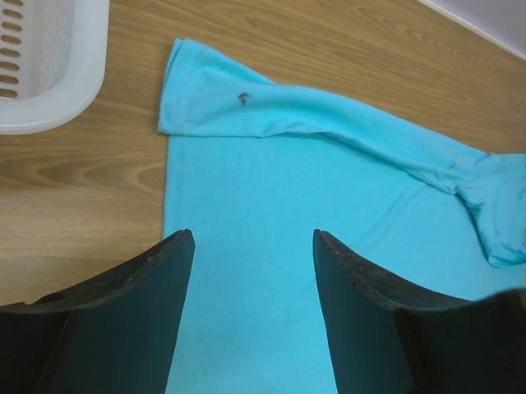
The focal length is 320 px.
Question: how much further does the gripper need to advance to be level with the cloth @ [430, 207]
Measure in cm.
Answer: about 16.9 cm

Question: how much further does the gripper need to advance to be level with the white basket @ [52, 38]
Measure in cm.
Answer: about 11.4 cm

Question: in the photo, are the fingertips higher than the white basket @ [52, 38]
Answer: no

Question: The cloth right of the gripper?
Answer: yes

